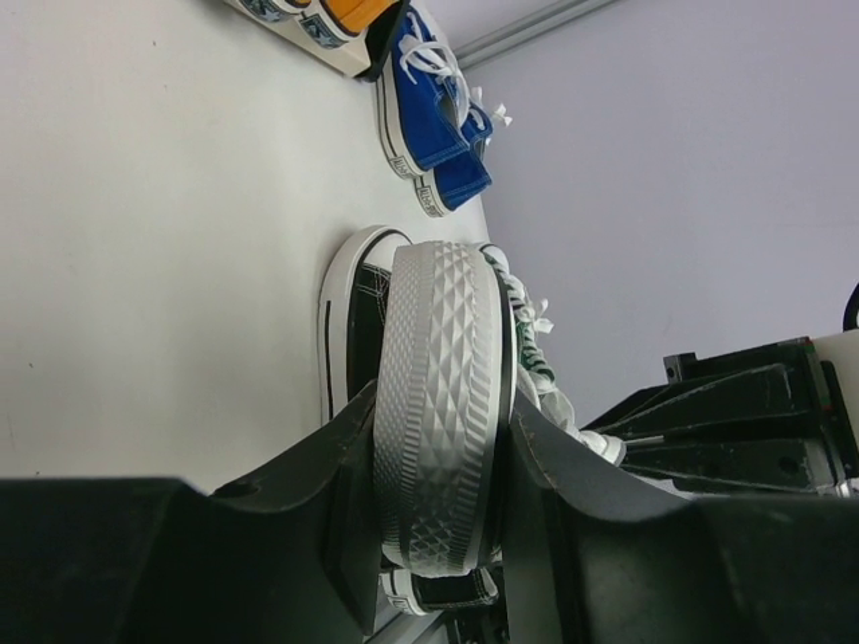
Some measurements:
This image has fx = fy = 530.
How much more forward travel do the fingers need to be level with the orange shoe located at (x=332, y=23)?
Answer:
Estimated 322mm.
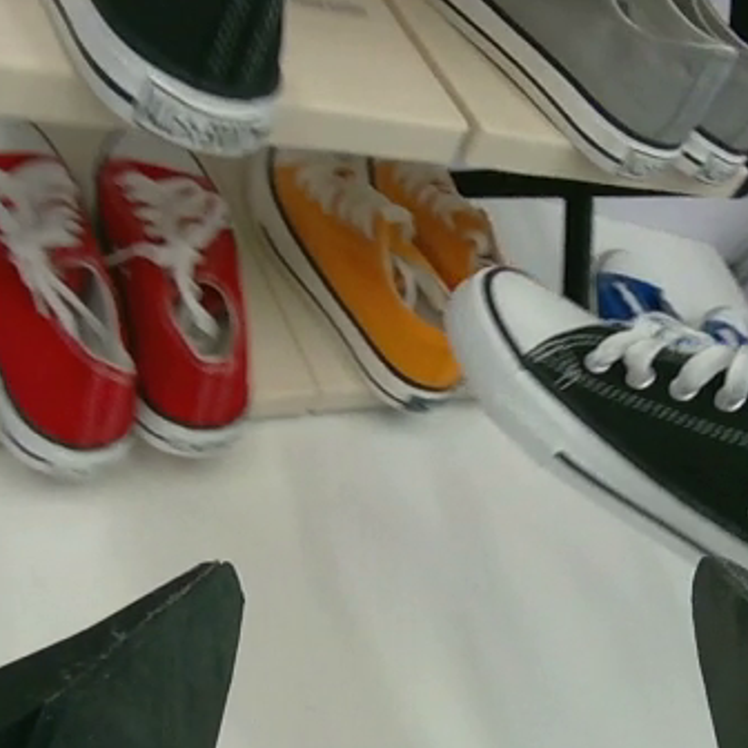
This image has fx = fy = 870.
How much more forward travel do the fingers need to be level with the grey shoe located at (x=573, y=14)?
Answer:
Estimated 384mm.
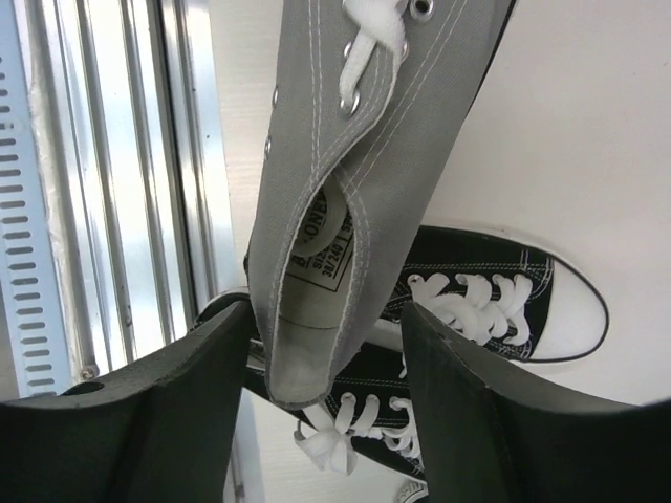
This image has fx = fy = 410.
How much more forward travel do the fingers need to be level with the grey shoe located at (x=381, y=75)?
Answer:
Estimated 30mm.
